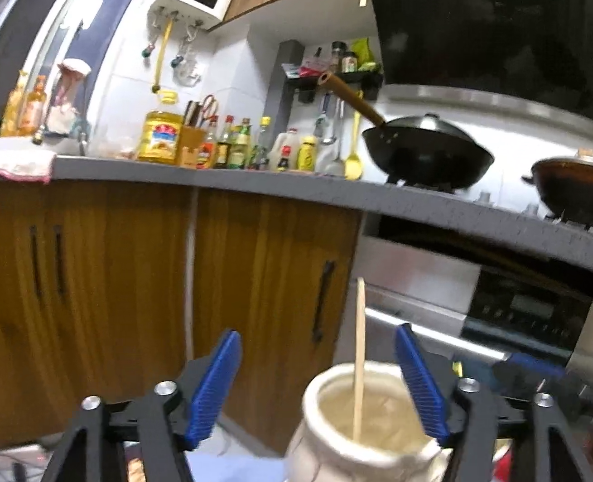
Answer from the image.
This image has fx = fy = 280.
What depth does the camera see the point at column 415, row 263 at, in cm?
38.1 centimeters
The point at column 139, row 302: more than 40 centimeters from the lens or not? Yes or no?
yes
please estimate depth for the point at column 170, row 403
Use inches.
2.8 inches
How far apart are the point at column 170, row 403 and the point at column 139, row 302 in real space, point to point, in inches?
26.7 inches
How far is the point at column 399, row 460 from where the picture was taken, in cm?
8.7 centimeters
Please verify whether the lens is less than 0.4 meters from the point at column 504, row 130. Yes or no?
no
